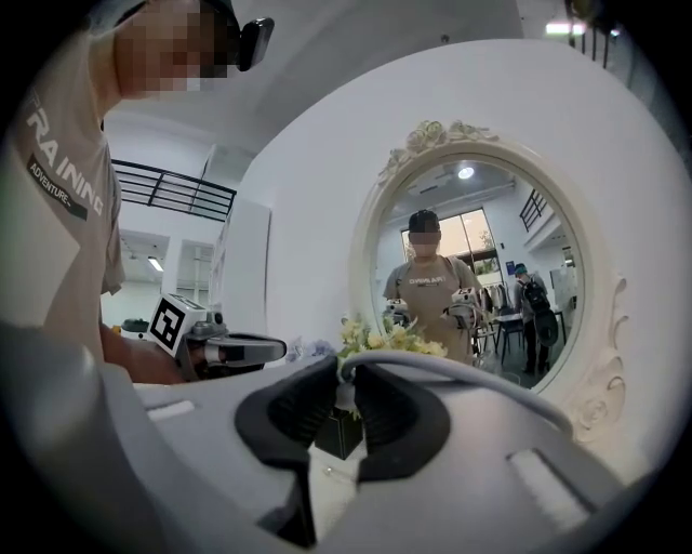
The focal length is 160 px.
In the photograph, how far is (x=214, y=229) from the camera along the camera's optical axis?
99.37 inches

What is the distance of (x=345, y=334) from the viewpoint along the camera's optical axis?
34.1 cm

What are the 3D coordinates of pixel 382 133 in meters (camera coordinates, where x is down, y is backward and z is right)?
(-0.491, -0.454, 0.120)

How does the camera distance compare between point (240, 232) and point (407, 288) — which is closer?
point (407, 288)

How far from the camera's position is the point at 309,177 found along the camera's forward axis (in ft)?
2.44

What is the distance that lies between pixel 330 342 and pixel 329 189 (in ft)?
1.86

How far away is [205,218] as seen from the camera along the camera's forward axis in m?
2.43

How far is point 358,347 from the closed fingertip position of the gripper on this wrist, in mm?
221

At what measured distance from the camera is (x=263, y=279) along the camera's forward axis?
96.1cm

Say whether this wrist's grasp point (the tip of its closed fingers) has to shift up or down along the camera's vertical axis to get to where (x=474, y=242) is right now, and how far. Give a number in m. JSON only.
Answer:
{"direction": "up", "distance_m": 0.126}

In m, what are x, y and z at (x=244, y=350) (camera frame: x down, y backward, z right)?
(0.094, -0.179, -0.131)

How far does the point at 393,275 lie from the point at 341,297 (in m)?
0.17

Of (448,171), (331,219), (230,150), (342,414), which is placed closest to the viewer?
(342,414)

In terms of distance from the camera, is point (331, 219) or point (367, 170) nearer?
point (367, 170)

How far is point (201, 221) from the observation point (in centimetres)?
238.0

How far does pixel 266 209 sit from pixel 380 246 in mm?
991

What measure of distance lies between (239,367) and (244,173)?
13.951 ft

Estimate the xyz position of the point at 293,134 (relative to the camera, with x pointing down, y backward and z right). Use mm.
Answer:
(-1259, -1154, -480)

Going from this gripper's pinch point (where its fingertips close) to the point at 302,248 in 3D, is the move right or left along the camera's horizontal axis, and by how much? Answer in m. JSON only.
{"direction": "left", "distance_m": 0.188}

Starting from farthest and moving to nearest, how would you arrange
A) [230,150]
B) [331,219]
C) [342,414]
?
[230,150] > [331,219] > [342,414]

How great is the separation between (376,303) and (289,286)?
472mm

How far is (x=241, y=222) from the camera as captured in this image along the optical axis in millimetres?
906

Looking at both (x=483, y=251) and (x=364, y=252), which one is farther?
(x=364, y=252)

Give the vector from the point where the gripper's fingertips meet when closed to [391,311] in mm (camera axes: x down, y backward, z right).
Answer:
(31, -274, 114)

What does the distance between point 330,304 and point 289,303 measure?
0.928 feet

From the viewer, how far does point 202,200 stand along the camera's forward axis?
238.8cm

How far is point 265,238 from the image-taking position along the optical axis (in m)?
1.02
